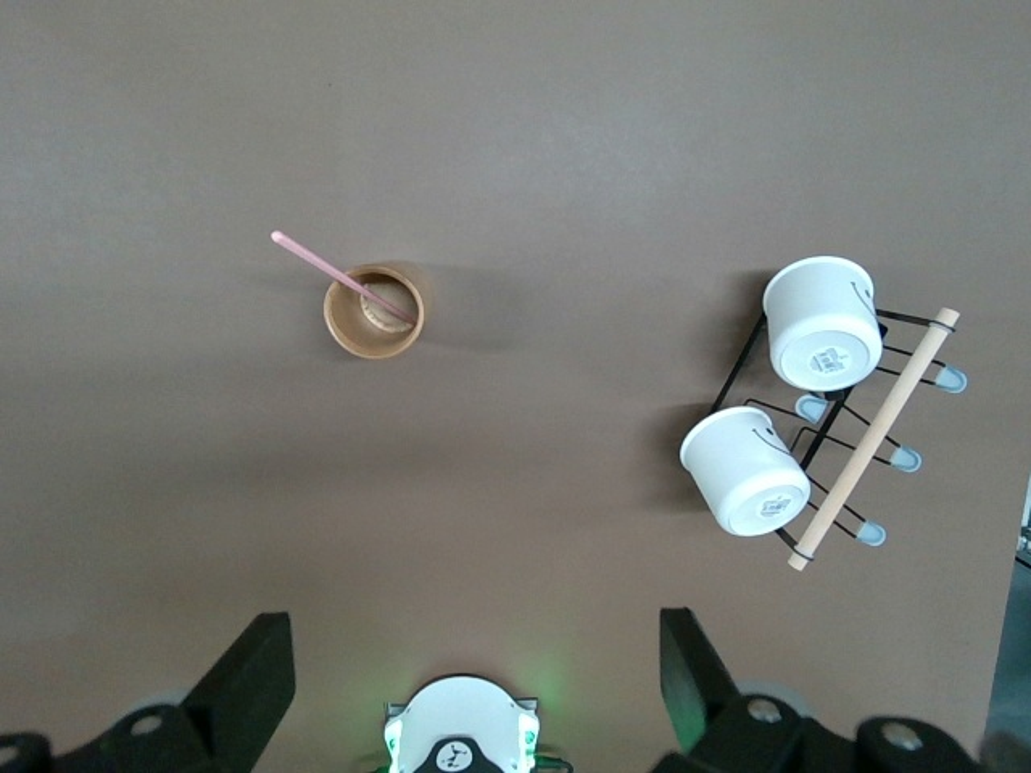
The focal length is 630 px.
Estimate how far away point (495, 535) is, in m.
0.711
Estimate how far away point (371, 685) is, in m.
0.754
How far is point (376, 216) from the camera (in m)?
0.619
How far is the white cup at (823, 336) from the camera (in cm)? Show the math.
Actual size ≈ 12.0 cm
Edge pixels: (811, 257), (832, 389)
Apparent size = √((832 - 811)² + (389 - 257)²) = 134 px
Distance from the camera = focal length · actual size / apparent size = 630 · 12.0 / 134 = 56.4 cm
